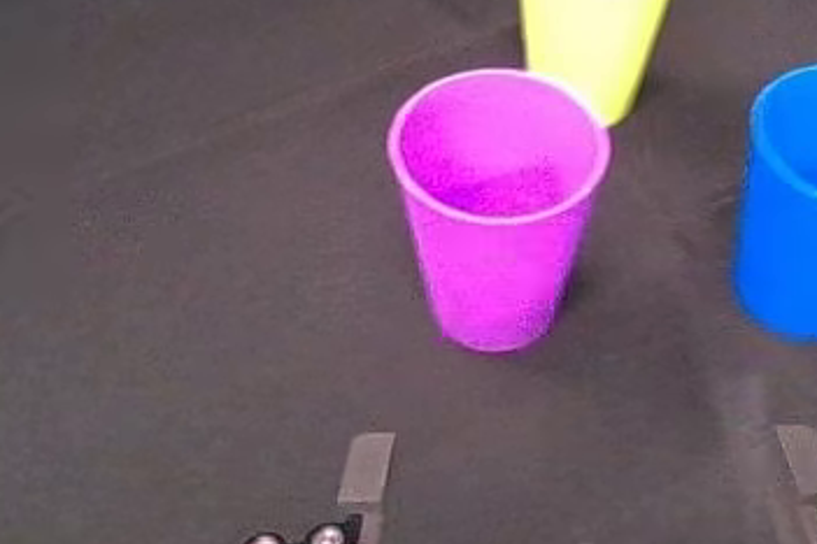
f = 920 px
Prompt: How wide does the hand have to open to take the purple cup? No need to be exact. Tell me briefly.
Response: The purple cup is approximately 58 mm in width.

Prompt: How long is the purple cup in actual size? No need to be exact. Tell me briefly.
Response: Taking its longest dimension, the purple cup measures about 89 mm.

